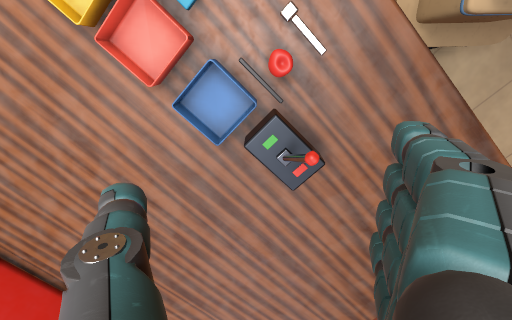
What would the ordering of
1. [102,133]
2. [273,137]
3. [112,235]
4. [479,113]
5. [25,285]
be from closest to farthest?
[112,235] < [273,137] < [102,133] < [25,285] < [479,113]

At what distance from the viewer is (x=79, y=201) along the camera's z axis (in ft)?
2.18

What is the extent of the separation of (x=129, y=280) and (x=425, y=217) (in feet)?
0.33

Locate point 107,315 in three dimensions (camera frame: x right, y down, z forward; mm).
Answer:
(-47, 49, 78)

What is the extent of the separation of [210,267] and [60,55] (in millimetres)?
660

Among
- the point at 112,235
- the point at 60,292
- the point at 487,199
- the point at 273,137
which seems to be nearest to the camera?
the point at 487,199

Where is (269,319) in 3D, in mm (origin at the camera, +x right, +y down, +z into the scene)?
(47, 551, 843)

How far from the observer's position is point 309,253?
0.72 metres

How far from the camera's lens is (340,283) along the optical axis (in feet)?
2.53

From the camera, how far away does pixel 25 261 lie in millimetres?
956

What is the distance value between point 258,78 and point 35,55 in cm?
47.7

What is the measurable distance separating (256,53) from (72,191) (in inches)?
23.44

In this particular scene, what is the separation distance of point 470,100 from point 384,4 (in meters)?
1.22

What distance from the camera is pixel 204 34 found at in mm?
499

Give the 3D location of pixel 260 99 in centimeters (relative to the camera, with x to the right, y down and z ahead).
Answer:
(1.0, -13.6, 54.9)

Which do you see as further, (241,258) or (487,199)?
(241,258)

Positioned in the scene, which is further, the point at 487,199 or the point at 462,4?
the point at 462,4

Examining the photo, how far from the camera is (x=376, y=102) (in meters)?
0.55

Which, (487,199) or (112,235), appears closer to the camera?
(487,199)

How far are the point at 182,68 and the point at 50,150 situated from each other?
1.312 feet

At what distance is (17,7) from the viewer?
0.48 metres

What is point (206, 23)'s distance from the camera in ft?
1.61

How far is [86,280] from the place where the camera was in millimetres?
91
